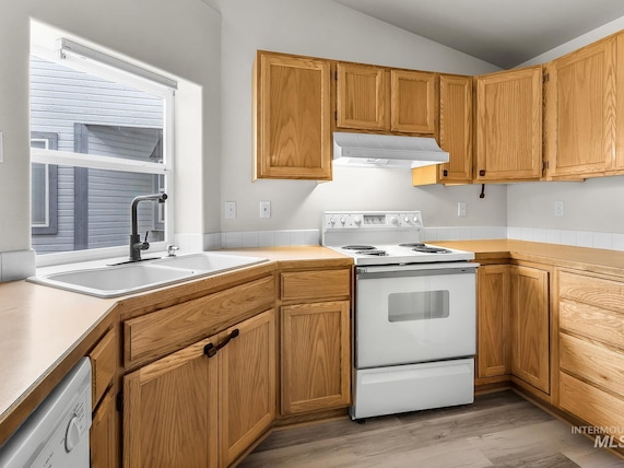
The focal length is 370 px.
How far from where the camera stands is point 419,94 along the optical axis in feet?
7.98

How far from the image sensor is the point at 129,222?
2.05 m

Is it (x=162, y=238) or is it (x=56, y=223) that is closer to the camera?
(x=56, y=223)

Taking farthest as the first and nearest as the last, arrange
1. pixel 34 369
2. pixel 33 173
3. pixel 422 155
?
pixel 422 155 > pixel 33 173 > pixel 34 369

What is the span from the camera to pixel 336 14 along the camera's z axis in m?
2.64

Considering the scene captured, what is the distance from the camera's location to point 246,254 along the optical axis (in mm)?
2115

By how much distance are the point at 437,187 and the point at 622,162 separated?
1147 mm

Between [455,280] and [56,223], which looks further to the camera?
[455,280]

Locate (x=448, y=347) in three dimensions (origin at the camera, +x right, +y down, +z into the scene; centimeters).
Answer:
(78, 65, 213)

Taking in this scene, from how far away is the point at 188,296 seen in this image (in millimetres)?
1333

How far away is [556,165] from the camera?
92.5 inches

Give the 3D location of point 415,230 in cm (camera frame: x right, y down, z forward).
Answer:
(76, -3, 274)

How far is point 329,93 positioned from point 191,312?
1.55m

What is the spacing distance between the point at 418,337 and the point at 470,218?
1.37m

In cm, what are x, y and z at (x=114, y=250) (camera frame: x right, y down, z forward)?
(-106, 9, 196)

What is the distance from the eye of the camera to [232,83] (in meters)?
2.41

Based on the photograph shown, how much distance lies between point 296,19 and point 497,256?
206 cm

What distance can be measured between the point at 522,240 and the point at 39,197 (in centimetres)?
319

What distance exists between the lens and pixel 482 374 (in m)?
2.27

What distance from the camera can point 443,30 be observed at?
2.66 meters

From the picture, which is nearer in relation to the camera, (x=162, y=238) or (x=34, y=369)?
(x=34, y=369)

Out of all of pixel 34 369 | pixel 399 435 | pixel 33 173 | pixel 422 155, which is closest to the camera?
pixel 34 369

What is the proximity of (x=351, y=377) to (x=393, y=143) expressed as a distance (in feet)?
4.64
